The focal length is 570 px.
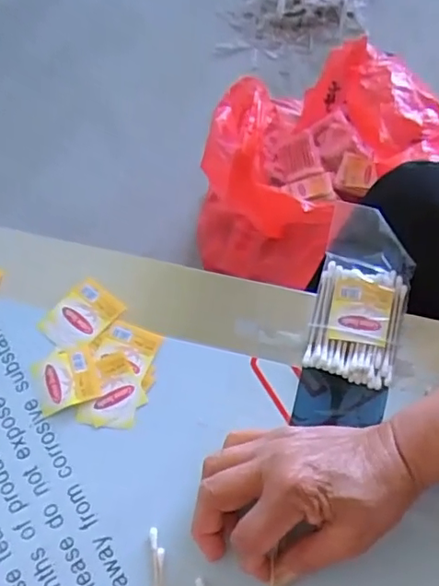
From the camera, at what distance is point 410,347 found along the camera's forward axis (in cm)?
38.4

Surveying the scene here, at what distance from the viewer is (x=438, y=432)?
0.301 m

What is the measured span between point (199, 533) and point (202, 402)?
9.0 centimetres

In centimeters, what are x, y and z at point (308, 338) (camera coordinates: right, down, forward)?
(6.2, 3.2, 39.1)

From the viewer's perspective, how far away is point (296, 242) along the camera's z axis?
2.593 ft

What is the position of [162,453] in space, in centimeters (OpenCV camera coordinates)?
(-3.8, 10.8, 37.1)

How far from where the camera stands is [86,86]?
121.0cm

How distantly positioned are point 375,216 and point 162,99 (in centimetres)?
86.1

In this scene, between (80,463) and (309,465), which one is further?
(80,463)

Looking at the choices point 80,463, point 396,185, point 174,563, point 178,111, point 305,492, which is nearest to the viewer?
point 305,492

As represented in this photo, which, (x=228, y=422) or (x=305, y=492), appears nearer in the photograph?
(x=305, y=492)

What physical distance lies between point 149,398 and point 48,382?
7.1cm

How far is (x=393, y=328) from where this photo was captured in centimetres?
38.4

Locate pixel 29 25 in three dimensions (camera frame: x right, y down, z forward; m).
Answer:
(-0.371, -0.516, 1.242)

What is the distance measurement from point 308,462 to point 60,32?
116.0 centimetres

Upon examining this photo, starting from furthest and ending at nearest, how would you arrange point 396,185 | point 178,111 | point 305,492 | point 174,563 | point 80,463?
point 178,111
point 396,185
point 80,463
point 174,563
point 305,492

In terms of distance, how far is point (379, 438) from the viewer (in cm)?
32.2

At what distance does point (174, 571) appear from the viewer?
0.331 meters

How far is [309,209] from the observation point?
679 mm

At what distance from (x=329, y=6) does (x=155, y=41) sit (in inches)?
13.44

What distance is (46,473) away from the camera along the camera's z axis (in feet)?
1.208

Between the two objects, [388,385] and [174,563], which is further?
[388,385]

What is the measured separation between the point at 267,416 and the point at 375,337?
0.091 m
